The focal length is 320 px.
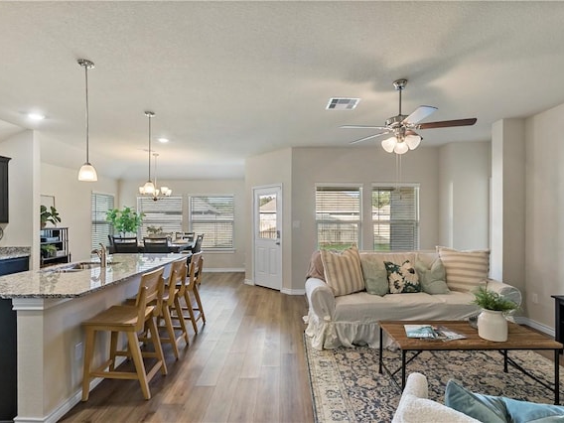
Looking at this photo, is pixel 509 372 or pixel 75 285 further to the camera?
pixel 509 372

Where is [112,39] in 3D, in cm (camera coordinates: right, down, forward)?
(-120, -122, 231)

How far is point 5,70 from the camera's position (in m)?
2.82

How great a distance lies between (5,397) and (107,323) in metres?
0.71

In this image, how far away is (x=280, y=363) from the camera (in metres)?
3.02

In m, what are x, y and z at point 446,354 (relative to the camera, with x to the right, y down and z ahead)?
(1.64, 1.43, 3.19)

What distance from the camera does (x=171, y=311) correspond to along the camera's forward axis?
14.6 ft

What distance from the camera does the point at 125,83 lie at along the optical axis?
3.09 metres

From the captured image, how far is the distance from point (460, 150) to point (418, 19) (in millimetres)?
4071

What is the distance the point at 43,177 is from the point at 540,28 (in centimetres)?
711

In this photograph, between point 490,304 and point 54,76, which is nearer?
point 490,304

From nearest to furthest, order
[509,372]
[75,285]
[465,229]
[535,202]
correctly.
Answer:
[75,285] < [509,372] < [535,202] < [465,229]

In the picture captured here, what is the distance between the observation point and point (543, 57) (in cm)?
253

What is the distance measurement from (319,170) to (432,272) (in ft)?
9.23

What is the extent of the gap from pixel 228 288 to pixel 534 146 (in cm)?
535

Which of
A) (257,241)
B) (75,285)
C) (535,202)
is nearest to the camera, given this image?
(75,285)

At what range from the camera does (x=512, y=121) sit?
13.7ft

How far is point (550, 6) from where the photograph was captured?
6.31ft

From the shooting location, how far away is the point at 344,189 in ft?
19.6

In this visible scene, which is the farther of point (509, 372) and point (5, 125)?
point (5, 125)

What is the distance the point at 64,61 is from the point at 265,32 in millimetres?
1708

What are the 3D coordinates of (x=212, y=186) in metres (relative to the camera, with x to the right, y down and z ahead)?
(-1.78, -0.65, 8.38)

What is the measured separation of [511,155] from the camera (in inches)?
165
